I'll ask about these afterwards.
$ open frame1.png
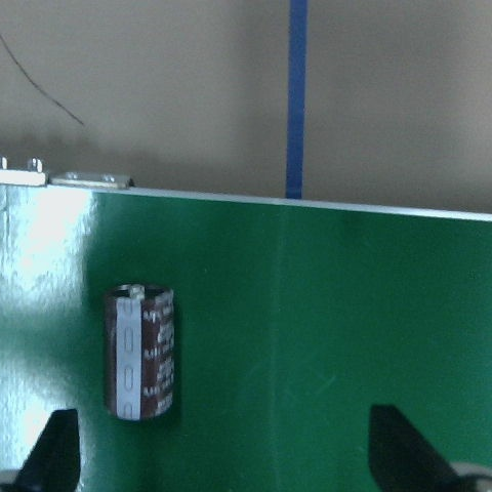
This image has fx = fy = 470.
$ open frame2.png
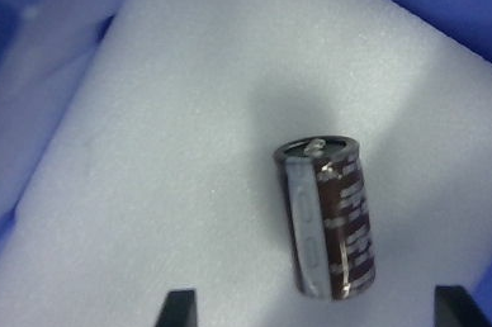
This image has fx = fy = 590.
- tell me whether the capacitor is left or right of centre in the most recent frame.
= right
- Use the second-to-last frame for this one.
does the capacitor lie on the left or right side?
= left
